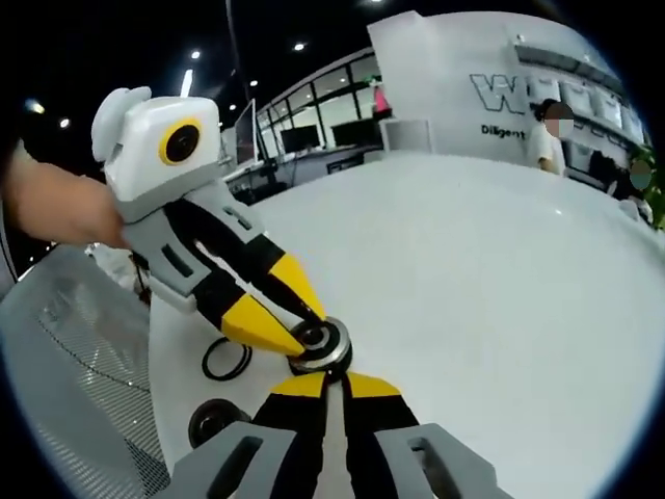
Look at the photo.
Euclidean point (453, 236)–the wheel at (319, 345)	20.6 centimetres.
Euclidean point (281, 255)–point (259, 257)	1.4 centimetres.
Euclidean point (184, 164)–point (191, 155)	0.7 centimetres.
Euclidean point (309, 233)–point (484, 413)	30.0 centimetres.
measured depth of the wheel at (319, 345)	12.4 centimetres.
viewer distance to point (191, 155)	9.2 centimetres.
